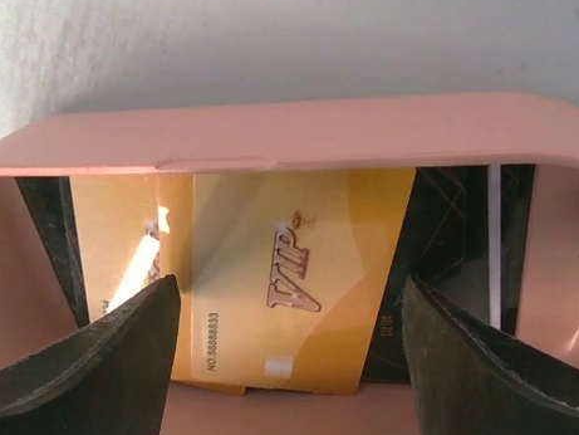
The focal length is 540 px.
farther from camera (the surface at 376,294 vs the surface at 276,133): The surface at 376,294.
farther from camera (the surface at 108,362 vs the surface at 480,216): The surface at 480,216.
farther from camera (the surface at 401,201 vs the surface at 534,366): The surface at 401,201.
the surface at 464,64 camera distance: 5.1 in.
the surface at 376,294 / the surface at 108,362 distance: 3.2 in.
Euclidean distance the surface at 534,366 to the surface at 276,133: 2.6 in.
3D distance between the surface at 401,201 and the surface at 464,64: 1.4 in.
